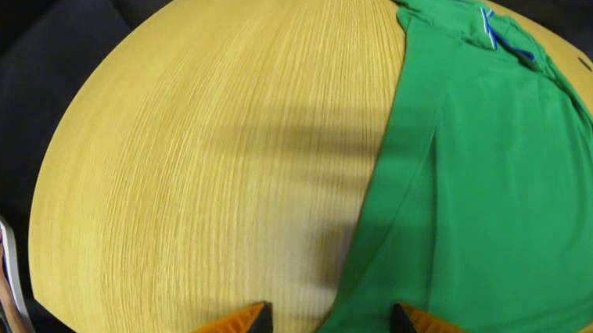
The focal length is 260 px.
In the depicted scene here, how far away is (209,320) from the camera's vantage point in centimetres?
14.0

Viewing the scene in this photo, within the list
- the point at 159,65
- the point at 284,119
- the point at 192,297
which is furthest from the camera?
the point at 159,65

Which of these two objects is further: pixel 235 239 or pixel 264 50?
pixel 264 50

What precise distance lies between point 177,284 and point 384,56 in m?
0.293

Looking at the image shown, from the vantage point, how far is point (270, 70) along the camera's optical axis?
8.92 inches

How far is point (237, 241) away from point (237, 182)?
0.049 metres

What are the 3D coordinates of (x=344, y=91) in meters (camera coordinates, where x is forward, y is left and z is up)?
(0.203, -0.038, 0.074)

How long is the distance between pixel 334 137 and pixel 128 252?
0.204 metres

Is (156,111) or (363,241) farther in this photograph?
(156,111)

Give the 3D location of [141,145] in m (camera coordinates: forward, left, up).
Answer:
(0.213, 0.152, 0.031)

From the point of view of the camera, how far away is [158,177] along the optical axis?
19.5cm

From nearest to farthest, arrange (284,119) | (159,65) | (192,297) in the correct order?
(192,297) < (284,119) < (159,65)

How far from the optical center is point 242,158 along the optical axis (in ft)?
0.617

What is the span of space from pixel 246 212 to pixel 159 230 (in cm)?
7.9

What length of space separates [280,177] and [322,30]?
8.11 inches

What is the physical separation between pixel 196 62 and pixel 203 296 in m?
0.269

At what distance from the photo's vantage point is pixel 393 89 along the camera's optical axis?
20.2 centimetres

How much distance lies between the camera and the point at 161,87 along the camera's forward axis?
0.246 meters

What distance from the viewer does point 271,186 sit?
0.177 m

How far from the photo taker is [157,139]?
0.212m

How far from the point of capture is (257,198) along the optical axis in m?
0.174

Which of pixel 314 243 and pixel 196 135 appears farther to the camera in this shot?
pixel 196 135

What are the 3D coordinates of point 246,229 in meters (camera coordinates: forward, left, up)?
(0.167, 0.036, -0.048)
